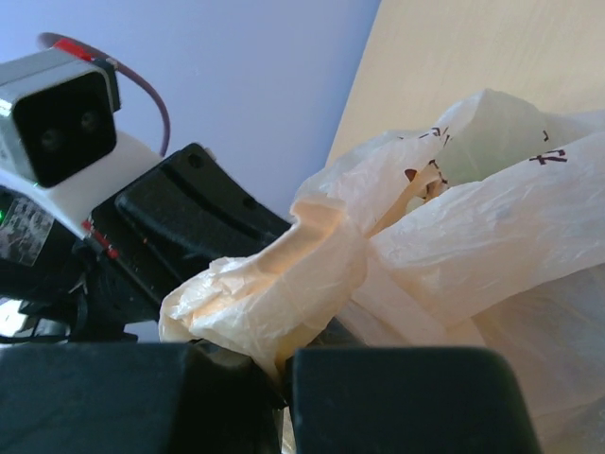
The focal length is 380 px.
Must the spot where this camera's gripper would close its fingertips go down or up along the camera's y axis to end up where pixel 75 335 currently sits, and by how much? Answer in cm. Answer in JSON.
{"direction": "down", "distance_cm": 5.0}

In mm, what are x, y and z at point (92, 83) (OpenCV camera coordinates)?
(-86, -59, 149)

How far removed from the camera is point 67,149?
152mm

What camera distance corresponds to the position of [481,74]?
1.130ft

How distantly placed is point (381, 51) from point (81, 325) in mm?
526

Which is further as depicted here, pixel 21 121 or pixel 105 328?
pixel 105 328

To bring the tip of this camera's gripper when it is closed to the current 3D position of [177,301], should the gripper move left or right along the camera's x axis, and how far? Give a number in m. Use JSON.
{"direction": "left", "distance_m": 0.025}

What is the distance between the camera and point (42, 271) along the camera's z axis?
0.192 meters

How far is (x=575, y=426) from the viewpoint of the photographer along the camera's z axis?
19.8 centimetres

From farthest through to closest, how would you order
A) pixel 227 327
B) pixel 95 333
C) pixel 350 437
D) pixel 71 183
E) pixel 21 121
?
pixel 95 333 → pixel 71 183 → pixel 21 121 → pixel 227 327 → pixel 350 437

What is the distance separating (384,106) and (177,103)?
352 millimetres

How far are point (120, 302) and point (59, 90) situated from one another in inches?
4.47

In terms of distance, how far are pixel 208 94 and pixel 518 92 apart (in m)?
0.494

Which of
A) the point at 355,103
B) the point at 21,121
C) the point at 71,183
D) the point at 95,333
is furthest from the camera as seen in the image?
the point at 355,103

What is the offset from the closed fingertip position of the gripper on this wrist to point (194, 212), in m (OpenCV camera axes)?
(-0.042, -0.027, 0.012)

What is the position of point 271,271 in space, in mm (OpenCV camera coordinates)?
(-7, 9, 84)

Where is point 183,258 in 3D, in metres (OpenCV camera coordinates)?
(-0.051, 0.012, 0.159)

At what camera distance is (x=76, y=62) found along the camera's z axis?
14.8cm

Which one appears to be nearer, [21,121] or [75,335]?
[21,121]

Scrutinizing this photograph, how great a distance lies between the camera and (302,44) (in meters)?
0.630

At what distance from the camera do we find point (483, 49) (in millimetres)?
348

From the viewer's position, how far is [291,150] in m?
0.711

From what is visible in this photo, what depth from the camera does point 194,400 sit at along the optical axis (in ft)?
0.116

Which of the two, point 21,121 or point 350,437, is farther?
point 21,121

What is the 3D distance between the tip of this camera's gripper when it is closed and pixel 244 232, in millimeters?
33

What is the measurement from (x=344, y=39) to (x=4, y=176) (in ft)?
1.988

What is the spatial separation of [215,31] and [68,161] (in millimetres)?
533
